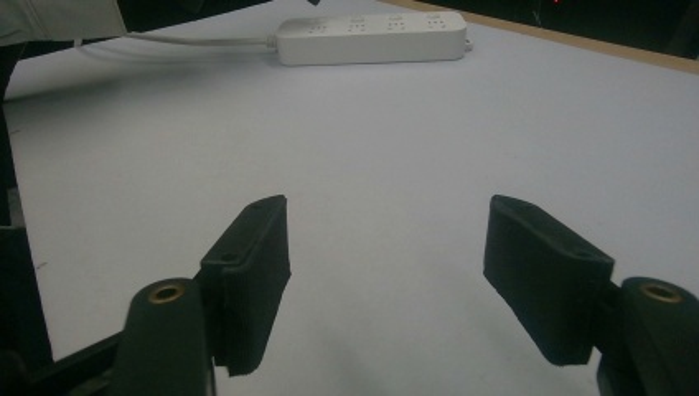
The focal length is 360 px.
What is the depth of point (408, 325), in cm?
15.9
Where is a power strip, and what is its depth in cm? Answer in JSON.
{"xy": [416, 37], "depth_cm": 36.2}
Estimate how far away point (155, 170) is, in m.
0.255
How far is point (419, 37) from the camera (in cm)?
36.1
